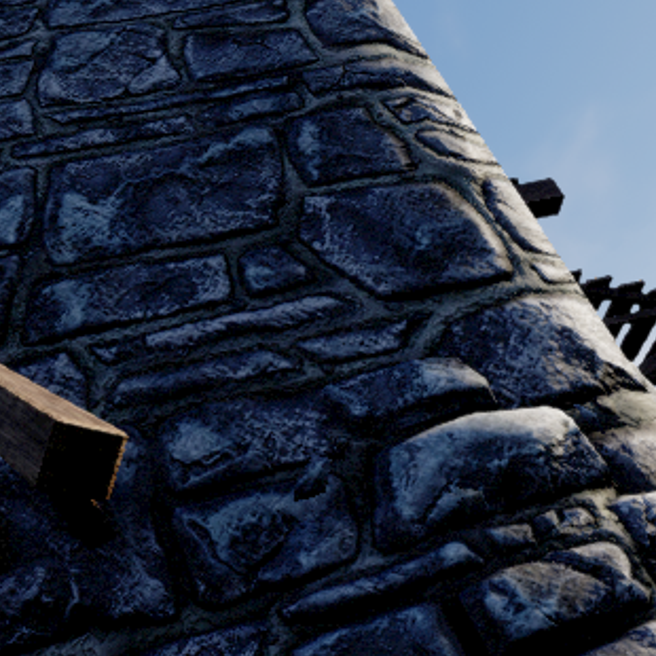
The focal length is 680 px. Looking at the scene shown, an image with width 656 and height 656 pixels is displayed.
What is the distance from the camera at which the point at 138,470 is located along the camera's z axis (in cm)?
229

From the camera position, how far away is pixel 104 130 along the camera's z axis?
12.0ft

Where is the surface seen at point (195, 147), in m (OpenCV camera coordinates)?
(-0.67, -0.87, 3.54)

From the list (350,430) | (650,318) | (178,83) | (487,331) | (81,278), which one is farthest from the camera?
(650,318)

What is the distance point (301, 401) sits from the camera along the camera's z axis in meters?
2.49

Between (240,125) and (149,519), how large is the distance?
2.22 meters

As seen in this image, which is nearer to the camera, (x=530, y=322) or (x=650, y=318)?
(x=530, y=322)

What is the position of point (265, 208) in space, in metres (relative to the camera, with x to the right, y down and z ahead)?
(-0.29, -0.52, 3.22)

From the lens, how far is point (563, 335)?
2.70 metres

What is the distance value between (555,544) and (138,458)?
141 centimetres

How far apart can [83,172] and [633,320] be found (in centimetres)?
730

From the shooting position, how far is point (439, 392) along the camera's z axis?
7.92ft

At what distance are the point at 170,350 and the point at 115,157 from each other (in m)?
1.32

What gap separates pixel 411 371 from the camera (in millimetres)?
2516

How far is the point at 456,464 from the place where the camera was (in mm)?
2147

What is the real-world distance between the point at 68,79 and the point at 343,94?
155cm

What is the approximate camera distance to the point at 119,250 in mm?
3047

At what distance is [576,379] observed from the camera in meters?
2.54

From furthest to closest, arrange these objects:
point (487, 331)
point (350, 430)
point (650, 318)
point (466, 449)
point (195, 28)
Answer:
1. point (650, 318)
2. point (195, 28)
3. point (487, 331)
4. point (350, 430)
5. point (466, 449)

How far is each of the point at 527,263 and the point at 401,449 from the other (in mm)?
1176

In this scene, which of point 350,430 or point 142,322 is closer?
point 350,430

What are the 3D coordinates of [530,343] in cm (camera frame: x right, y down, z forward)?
(77, 8, 265)

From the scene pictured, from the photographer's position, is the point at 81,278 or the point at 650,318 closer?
the point at 81,278
